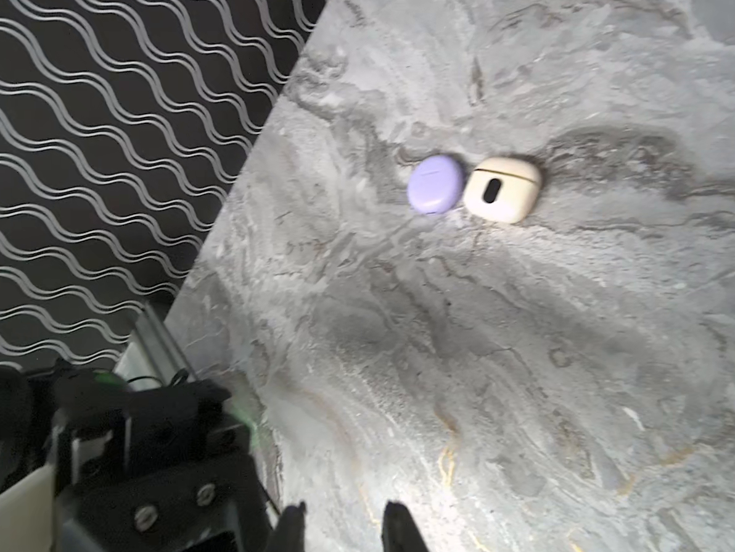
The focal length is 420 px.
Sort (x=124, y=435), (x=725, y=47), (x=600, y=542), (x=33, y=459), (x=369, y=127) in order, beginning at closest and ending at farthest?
(x=124, y=435)
(x=33, y=459)
(x=600, y=542)
(x=725, y=47)
(x=369, y=127)

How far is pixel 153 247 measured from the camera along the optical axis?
60.6cm

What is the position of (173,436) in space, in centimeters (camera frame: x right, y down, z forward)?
(-7.6, 5.9, 15.5)

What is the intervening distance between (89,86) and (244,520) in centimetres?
53.4

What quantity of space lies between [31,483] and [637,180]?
0.359 m

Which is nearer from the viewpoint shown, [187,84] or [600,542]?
[600,542]

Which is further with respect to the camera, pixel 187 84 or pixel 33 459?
pixel 187 84

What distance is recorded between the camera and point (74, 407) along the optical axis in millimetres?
143

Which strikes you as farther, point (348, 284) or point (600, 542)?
point (348, 284)

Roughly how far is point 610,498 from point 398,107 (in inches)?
14.16

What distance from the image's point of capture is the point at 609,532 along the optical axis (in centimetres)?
24.2

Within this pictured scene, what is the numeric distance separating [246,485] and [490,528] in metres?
0.197

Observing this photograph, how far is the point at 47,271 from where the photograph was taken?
1.712 ft

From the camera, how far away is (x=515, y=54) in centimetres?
37.3

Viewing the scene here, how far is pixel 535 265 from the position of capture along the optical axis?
0.311 metres

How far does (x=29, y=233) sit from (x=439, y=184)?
0.502 meters

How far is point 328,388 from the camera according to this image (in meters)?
0.386

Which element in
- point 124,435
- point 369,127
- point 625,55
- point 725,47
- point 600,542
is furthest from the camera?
point 369,127

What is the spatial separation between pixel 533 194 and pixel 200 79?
0.473 metres

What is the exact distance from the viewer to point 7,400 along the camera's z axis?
180 mm

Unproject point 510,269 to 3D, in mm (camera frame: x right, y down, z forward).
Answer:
(107, -4, 321)

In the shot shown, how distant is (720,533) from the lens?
0.716 feet

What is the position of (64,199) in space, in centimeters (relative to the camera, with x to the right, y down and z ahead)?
(-38.6, -9.1, 50.6)
